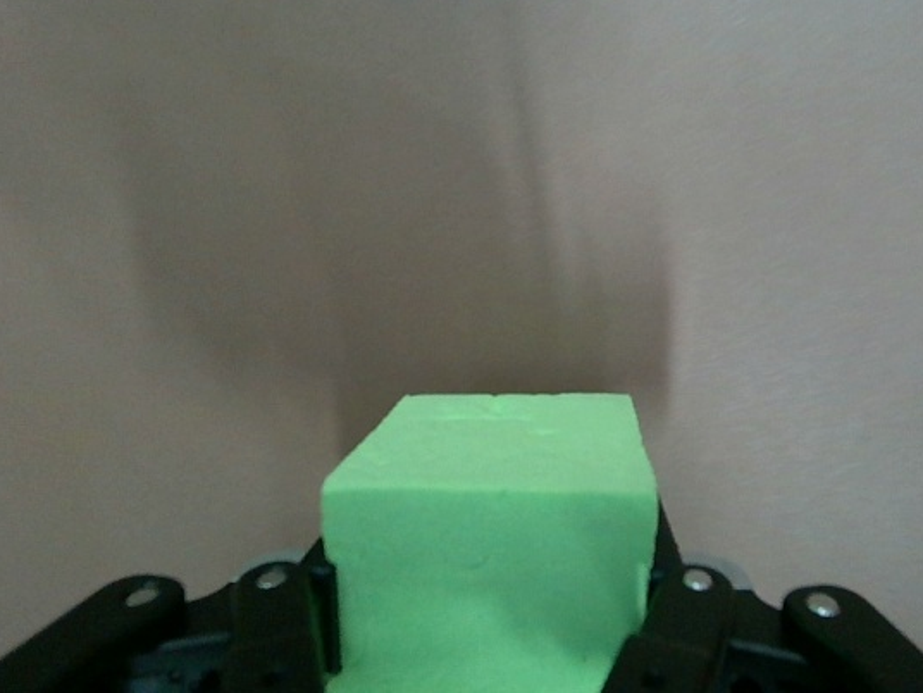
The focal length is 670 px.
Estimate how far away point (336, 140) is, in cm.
17.8
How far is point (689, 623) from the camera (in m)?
0.101
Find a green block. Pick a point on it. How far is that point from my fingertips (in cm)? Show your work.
Where the fingertips would meet: pixel (507, 539), depth ≈ 16.4 cm
Green block: pixel (488, 521), depth ≈ 11.5 cm
Ahead = object depth - fingertip depth = 11.5 - 16.4 = -4.9 cm
Right of the fingertips ≈ 0.0 cm
Down from the fingertips ≈ -2.2 cm
Total distance = sqrt(ahead^2 + right^2 + down^2) = sqrt((-4.9)^2 + 0.0^2 + (-2.2)^2) = 5.4 cm
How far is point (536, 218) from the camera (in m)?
0.176
